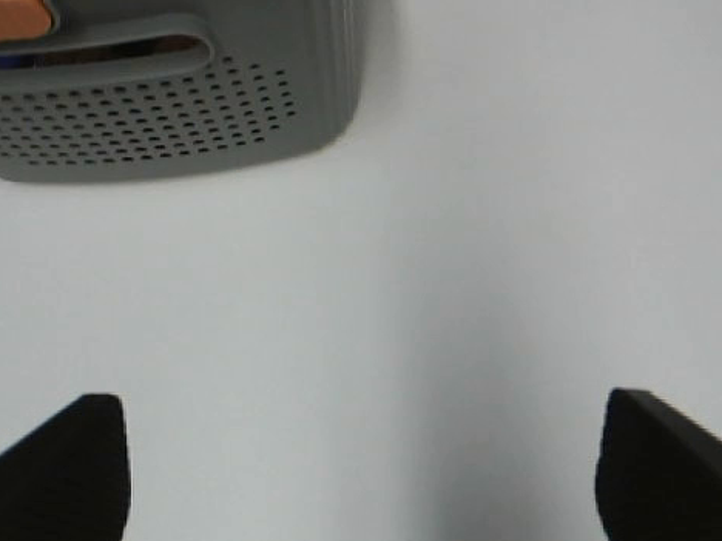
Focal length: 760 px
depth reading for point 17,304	43 centimetres
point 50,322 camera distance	42 centimetres
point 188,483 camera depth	39 centimetres
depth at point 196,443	40 centimetres
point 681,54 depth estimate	45 centimetres
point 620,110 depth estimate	44 centimetres
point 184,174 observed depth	43 centimetres
